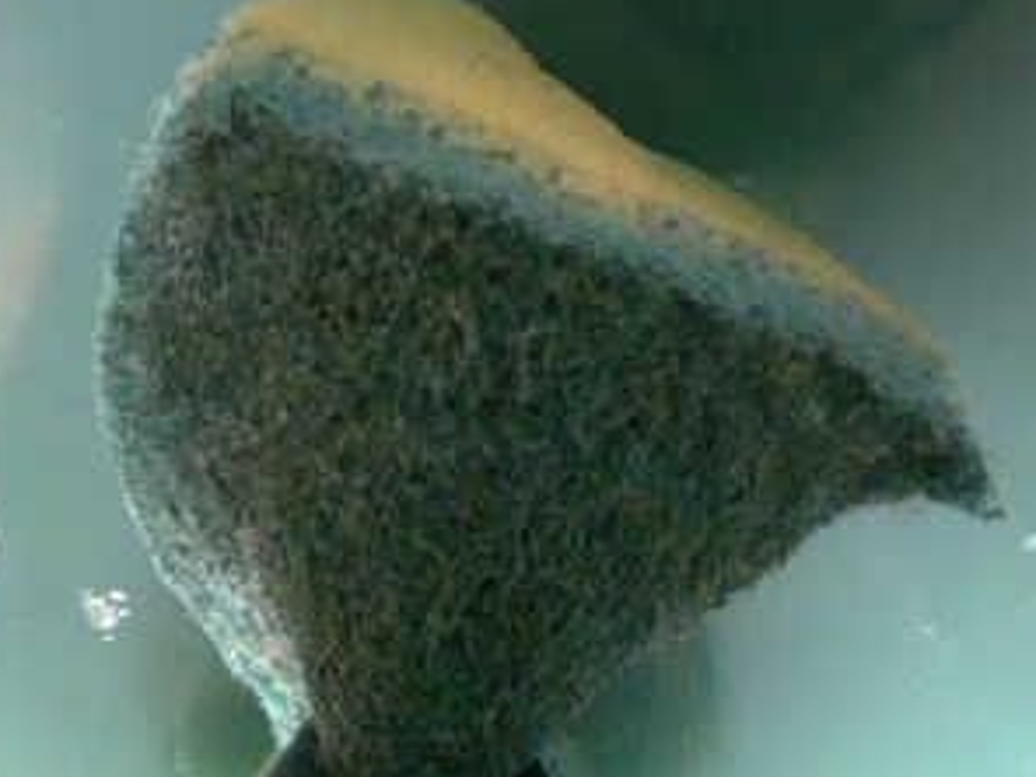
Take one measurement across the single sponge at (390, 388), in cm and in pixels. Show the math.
Actual size ~ 5.0 cm
Edge pixels: (156, 134), (639, 659)
Apparent size = sqrt((639 - 156)**2 + (659 - 134)**2) = 713 px
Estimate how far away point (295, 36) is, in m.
0.076
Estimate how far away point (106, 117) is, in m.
0.110
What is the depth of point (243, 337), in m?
0.078
